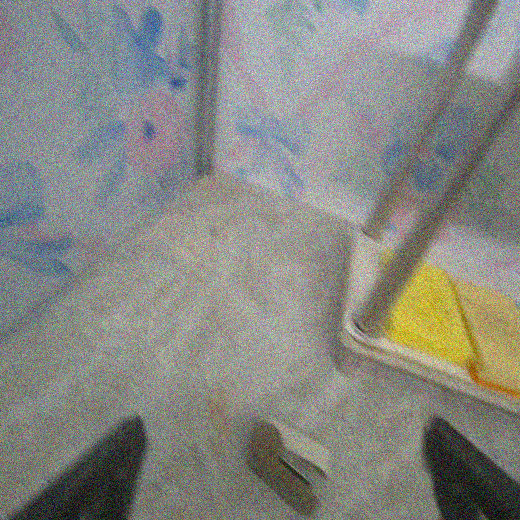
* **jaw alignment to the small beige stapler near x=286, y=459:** Right: 4 mm, down: 133 mm.
